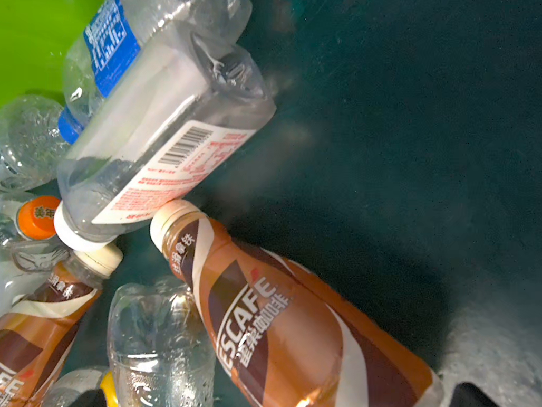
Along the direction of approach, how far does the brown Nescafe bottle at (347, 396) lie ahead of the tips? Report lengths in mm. about 16 mm
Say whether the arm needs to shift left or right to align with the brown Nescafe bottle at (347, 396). right
